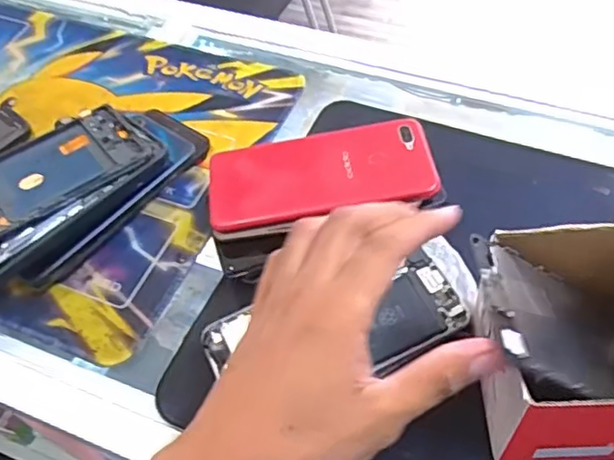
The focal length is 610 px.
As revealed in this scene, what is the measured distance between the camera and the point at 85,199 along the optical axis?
1.417 ft

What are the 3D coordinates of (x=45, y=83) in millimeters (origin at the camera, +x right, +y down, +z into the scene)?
(-237, -135, 576)

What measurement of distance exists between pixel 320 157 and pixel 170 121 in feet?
0.52

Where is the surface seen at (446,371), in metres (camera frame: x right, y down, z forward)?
(0.062, 0.063, 0.270)

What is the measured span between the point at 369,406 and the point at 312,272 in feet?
0.22

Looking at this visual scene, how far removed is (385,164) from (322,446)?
21.4cm

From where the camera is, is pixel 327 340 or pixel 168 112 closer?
pixel 327 340

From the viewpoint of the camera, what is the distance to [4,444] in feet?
3.86

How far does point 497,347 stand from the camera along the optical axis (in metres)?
0.27

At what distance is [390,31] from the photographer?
89.76 inches

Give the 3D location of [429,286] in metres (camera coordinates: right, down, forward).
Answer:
(0.079, 0.036, 0.393)

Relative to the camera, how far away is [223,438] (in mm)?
264

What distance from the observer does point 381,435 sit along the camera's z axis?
0.885 ft

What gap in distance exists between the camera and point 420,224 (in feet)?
0.98

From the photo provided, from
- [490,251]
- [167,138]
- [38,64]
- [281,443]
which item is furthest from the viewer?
[38,64]

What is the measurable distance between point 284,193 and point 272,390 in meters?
0.18

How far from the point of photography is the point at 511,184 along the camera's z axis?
0.43 m

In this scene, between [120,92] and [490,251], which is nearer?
[490,251]

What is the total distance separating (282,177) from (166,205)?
107mm

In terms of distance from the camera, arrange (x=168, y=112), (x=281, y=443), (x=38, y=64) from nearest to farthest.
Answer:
(x=281, y=443)
(x=168, y=112)
(x=38, y=64)

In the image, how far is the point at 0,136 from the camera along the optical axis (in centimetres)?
52.2

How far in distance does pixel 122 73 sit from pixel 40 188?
178 mm

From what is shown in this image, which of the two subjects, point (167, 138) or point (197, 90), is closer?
point (167, 138)
